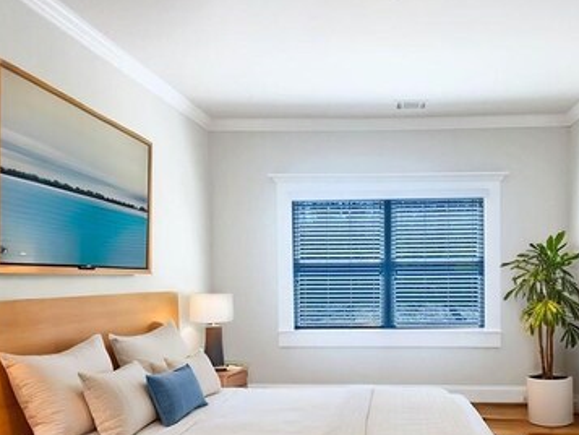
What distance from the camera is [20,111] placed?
10.3 ft

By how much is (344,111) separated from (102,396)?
133 inches

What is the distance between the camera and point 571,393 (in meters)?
4.81

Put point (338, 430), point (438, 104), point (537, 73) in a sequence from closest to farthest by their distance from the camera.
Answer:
point (338, 430), point (537, 73), point (438, 104)

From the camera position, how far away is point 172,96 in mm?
5033

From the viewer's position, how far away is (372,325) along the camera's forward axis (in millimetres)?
5839

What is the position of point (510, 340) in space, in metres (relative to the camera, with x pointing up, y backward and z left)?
(-1.15, -5.46, -2.06)

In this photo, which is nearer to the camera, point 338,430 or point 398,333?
point 338,430

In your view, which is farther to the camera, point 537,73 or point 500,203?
point 500,203

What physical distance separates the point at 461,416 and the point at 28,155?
2574 millimetres

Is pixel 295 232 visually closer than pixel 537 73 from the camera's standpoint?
No

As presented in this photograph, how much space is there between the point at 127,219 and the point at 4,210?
1200 millimetres

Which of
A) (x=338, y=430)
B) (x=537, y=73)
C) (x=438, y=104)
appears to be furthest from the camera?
(x=438, y=104)

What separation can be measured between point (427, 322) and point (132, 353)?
9.97 feet

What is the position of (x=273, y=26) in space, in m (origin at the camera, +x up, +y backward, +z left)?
(1.10, -3.58, 0.08)

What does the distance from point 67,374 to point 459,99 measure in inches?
143

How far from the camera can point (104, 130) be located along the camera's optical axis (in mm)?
3916

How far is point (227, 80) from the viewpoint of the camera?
15.4 ft

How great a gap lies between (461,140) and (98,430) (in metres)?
4.03

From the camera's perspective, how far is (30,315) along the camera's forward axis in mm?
3124

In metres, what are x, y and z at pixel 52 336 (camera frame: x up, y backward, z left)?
(-0.61, -3.29, 1.18)

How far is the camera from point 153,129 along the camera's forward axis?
4.70 meters

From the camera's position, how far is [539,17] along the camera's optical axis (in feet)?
10.7
